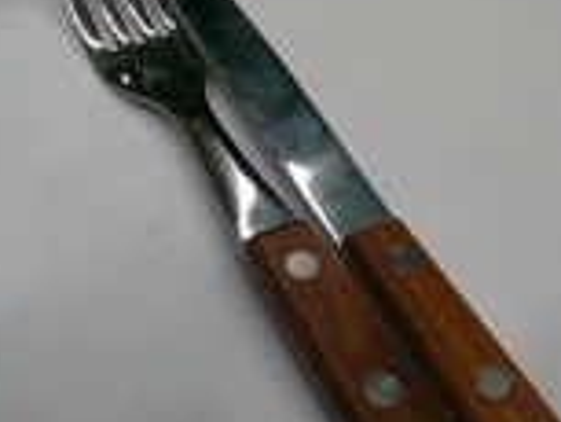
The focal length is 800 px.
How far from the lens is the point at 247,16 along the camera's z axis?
18.9 cm

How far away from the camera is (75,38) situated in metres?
0.189

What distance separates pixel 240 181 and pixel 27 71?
0.195 feet

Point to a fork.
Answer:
(148, 23)

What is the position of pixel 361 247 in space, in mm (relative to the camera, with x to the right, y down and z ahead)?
(14, 7, 144)

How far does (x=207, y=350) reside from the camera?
13.9 centimetres

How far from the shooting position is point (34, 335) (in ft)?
0.452

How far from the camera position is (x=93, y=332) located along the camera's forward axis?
13.9 cm

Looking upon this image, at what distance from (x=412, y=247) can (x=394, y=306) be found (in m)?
0.013

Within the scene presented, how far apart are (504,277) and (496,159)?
0.032 meters

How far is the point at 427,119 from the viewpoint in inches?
7.12

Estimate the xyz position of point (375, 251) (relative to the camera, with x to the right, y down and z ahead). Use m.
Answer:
(0.017, 0.007, 0.143)

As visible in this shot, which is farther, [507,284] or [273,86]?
[273,86]

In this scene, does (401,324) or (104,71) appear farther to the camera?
(104,71)

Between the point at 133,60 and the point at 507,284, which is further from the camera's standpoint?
the point at 133,60

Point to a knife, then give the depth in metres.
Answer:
(280, 115), 0.169 metres

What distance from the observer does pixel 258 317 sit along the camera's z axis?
5.67 inches

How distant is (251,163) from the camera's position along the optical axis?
16.9 centimetres
